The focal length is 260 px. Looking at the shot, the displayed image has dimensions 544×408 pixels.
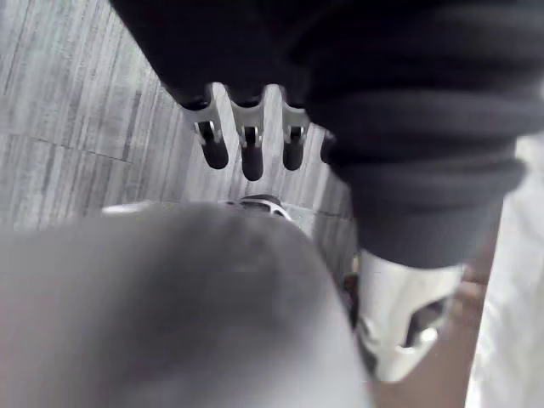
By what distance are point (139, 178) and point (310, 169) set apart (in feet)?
1.204

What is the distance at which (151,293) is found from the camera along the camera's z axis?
0.283ft

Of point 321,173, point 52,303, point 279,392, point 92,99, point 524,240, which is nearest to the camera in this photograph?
point 279,392

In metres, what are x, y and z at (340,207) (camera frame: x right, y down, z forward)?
(0.160, -0.009, 0.678)

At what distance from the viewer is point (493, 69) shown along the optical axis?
0.043 meters

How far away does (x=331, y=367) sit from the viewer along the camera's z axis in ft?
0.221

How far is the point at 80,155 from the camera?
0.452 metres

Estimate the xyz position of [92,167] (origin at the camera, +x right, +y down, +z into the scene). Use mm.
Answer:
(-335, -77, 460)

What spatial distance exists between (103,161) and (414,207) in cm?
54.6

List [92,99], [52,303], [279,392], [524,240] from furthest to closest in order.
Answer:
[92,99], [524,240], [52,303], [279,392]

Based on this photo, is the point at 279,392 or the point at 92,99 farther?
the point at 92,99

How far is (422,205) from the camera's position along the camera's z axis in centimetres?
5.8

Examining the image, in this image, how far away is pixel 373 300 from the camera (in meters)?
0.074

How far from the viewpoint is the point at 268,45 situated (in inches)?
2.43

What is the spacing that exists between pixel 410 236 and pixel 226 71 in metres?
0.069

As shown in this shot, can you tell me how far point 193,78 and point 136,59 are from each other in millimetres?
531

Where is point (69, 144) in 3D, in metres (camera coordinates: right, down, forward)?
(-0.364, -0.115, 0.445)

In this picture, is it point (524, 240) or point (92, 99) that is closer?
point (524, 240)

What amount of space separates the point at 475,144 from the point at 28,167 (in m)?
0.588

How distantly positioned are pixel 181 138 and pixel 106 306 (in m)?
0.504

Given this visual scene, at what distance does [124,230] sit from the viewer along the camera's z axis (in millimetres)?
107

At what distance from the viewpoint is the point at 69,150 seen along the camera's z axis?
44.5 centimetres

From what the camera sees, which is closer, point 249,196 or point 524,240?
point 524,240
